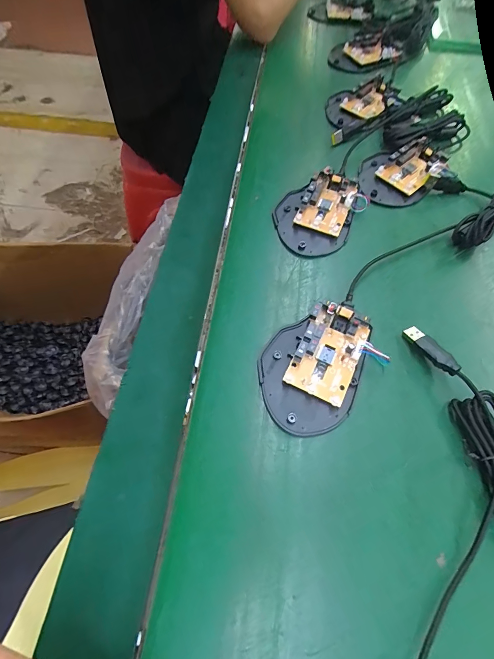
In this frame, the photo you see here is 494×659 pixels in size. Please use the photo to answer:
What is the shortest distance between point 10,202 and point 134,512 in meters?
1.646

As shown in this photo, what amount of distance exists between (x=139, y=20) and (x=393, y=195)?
1.327ft

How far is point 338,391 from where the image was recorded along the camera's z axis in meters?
0.246

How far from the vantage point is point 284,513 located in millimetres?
220

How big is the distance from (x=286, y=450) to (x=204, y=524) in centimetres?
6.9

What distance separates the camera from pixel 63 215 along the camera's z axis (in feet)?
4.517

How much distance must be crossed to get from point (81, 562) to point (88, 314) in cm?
96.0

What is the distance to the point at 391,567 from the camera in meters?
0.207

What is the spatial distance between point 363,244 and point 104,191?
1.407 metres

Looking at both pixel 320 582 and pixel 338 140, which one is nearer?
pixel 320 582

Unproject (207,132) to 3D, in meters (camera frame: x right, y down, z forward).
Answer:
(-0.044, -0.219, 0.384)

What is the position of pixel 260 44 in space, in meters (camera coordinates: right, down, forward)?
(0.017, -0.367, 0.446)

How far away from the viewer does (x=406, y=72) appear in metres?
0.474

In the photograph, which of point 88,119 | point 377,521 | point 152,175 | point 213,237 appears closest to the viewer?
point 377,521

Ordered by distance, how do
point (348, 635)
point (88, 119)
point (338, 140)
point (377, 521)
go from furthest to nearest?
point (88, 119)
point (338, 140)
point (377, 521)
point (348, 635)

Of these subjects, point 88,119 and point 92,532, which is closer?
point 92,532

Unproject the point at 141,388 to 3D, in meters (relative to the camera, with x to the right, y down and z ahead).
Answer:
(-0.077, 0.043, 0.253)

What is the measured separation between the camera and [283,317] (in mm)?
282

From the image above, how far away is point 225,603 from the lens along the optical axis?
0.659 ft

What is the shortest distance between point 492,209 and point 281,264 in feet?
0.673

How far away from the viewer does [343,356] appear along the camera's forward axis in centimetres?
25.8

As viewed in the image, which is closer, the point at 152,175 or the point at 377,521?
the point at 377,521

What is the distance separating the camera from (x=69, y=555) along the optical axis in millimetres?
199
